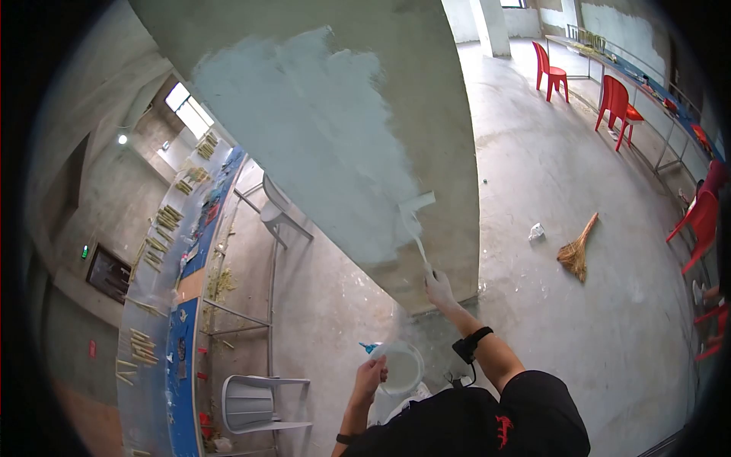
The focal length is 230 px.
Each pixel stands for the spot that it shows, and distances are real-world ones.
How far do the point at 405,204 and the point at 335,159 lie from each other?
0.781 feet

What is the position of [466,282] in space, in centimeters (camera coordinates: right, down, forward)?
(48.4, 22.4, 121.4)

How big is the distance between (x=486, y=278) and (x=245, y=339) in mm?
2263

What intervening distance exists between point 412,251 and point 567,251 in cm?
135.5

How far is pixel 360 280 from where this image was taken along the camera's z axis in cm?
189.2

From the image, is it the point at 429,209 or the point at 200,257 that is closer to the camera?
the point at 429,209

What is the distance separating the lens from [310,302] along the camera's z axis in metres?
1.90

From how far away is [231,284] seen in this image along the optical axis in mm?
2452

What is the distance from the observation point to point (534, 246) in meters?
1.47

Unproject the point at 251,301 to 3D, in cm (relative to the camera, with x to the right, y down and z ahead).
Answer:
(-132.1, 61.8, 212.3)

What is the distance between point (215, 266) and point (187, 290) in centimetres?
165.6

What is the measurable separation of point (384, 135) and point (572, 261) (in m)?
1.65

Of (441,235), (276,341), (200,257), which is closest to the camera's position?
(441,235)

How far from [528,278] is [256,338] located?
237.5cm

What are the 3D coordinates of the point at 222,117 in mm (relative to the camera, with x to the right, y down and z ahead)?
(-323, -257, 354)

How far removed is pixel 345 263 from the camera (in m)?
2.03

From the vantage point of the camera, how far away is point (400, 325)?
1.59m

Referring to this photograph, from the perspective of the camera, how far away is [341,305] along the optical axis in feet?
5.89

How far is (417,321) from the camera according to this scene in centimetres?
155.0

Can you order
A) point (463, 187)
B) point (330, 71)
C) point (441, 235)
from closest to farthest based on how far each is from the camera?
point (330, 71)
point (463, 187)
point (441, 235)

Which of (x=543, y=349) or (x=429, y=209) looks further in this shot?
(x=543, y=349)

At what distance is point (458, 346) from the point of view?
0.52m
